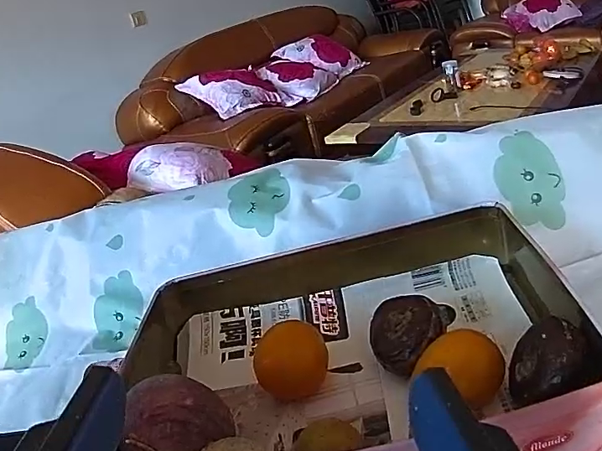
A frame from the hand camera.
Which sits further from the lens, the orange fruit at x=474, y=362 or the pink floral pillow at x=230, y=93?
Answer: the pink floral pillow
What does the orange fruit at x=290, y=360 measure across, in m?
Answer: 0.036 metres
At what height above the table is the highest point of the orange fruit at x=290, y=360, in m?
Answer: 0.030 metres
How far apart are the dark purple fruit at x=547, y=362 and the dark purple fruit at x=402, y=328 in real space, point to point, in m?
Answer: 0.072 metres
